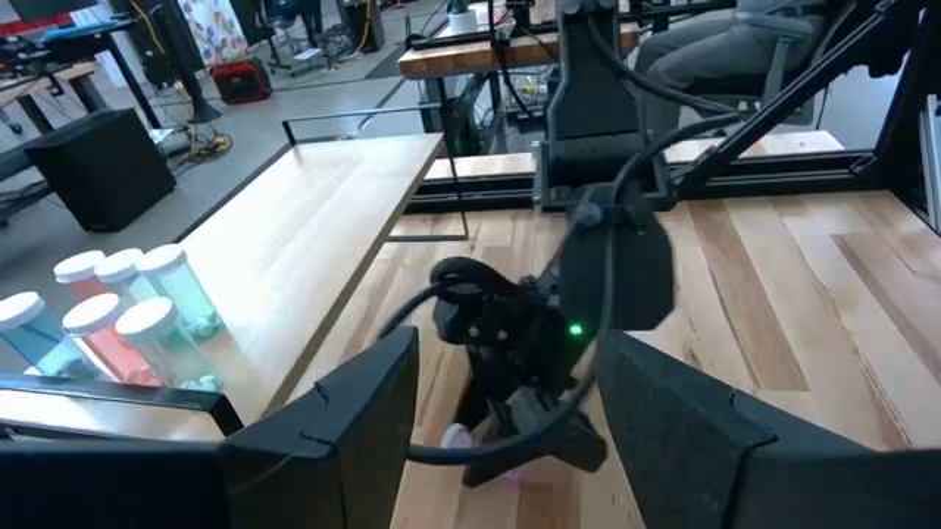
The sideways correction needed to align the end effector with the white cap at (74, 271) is 0.248 meters left.
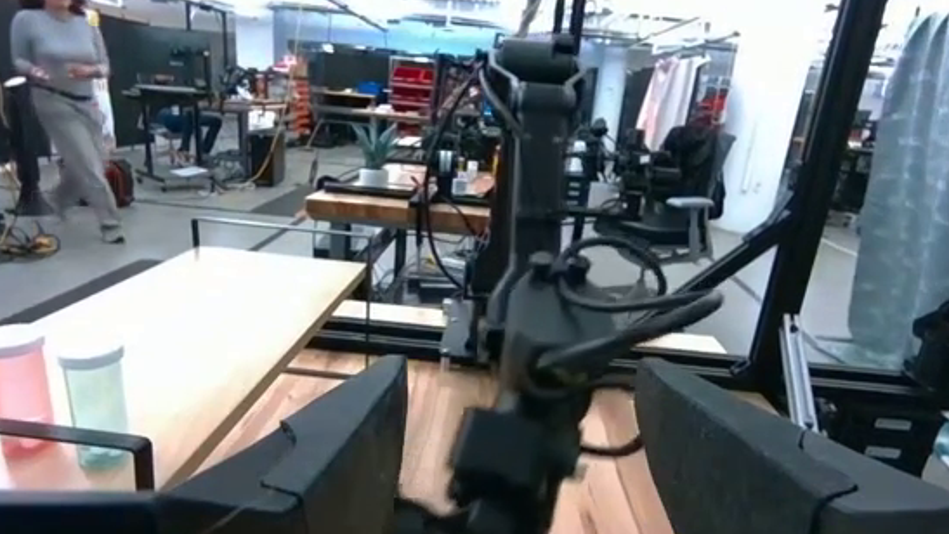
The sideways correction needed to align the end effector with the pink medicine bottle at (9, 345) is 0.231 meters left.
